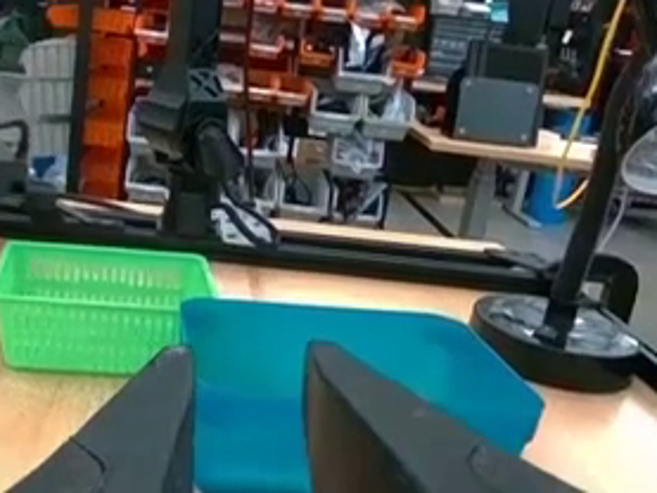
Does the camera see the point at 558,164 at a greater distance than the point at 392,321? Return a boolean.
true
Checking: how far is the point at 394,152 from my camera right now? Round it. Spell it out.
two hundred forty-six centimetres
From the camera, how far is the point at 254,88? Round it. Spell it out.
two hundred twenty-four centimetres
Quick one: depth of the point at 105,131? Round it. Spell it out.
two hundred forty centimetres
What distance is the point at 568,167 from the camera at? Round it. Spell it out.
two hundred thirty-six centimetres
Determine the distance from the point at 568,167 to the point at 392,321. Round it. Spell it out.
one hundred ninety-six centimetres
